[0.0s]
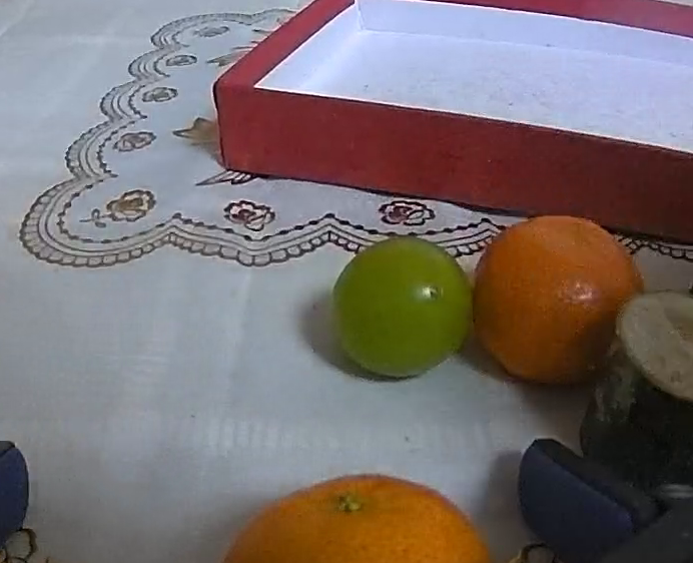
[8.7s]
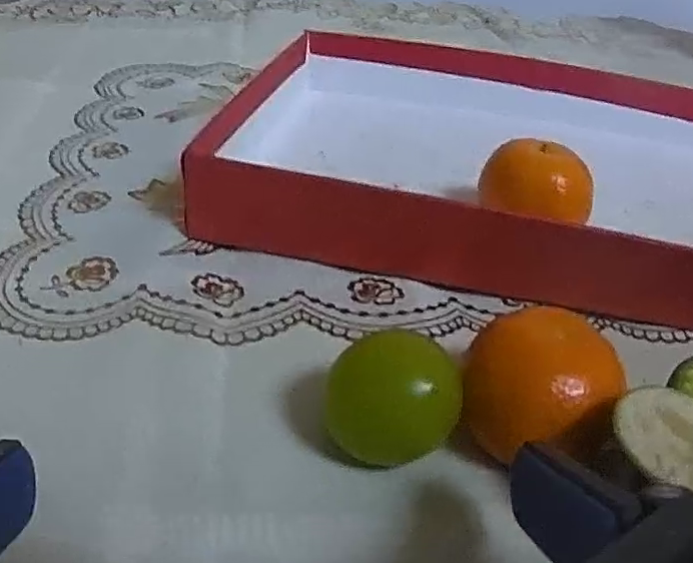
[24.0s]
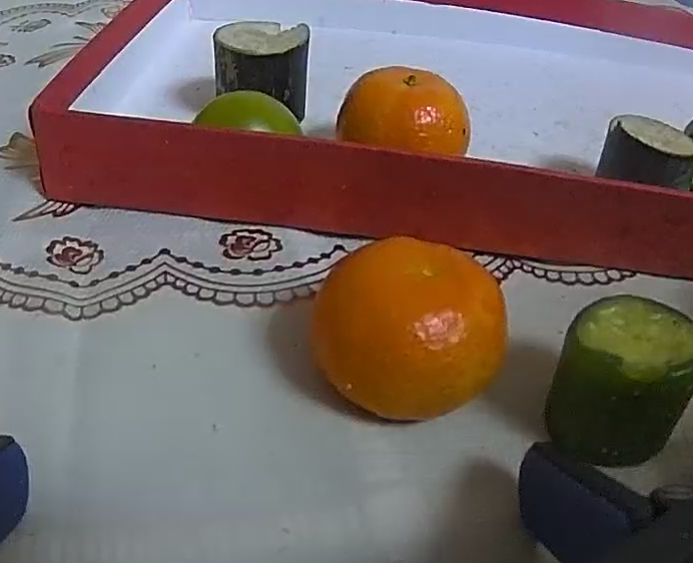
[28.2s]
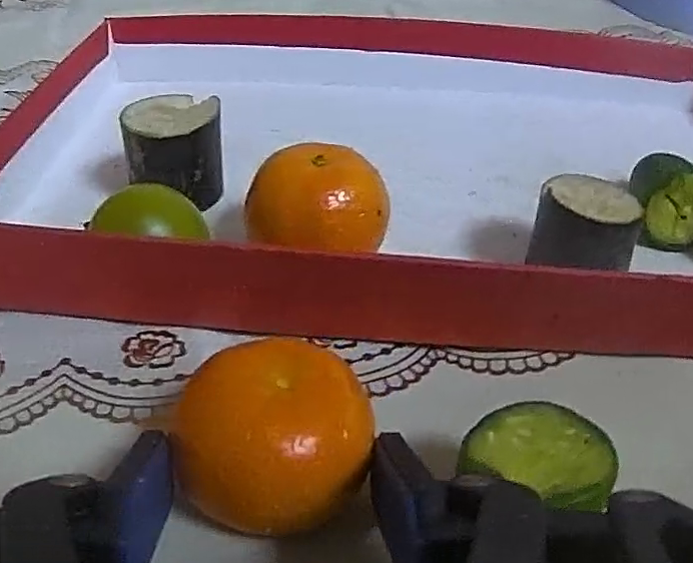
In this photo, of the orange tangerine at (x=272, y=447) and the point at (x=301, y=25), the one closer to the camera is the orange tangerine at (x=272, y=447).
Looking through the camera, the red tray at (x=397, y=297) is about 19.9 cm away.
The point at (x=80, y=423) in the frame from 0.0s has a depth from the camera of 17.1 cm.
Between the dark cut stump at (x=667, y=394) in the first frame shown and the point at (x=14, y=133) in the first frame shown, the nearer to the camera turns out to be the dark cut stump at (x=667, y=394) in the first frame shown.
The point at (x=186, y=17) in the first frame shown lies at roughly 44.8 cm from the camera.
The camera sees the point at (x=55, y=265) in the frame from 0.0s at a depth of 22.7 cm.
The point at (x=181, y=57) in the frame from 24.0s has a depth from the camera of 32.5 cm.
